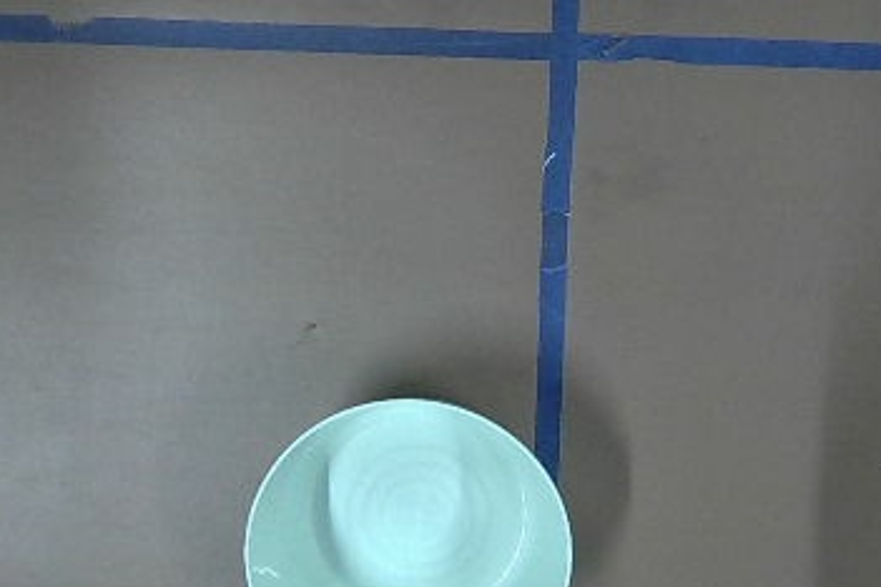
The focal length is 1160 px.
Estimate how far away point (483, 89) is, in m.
0.430
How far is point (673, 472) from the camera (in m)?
0.461
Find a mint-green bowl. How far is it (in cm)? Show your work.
Pixel: (405, 550)
Opposite edges: (244, 553), (573, 553)
Apparent size = 573 - 244 = 329 px
Actual size ~ 12.0 cm
Depth = focal length * actual size / apparent size = 1160 * 12.0 / 329 = 42.3 cm
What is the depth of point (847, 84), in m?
0.432
